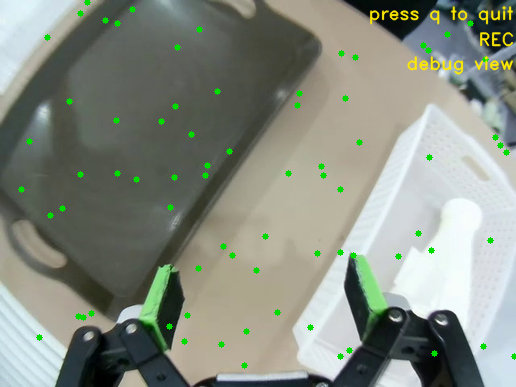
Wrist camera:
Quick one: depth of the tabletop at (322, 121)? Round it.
32 cm or so.
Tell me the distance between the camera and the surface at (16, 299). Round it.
Approximately 26 cm.
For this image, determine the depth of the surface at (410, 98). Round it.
Looks like 34 cm.
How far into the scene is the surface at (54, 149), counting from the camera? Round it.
The camera is 28 cm from the surface at (54, 149).
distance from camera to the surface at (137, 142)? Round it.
Maybe 29 cm.
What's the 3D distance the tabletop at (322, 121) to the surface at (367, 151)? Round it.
roughly 6 cm
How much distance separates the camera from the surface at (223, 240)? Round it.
The depth is 30 cm.
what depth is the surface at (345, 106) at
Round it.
Close to 33 cm.
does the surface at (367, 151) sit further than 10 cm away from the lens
Yes.
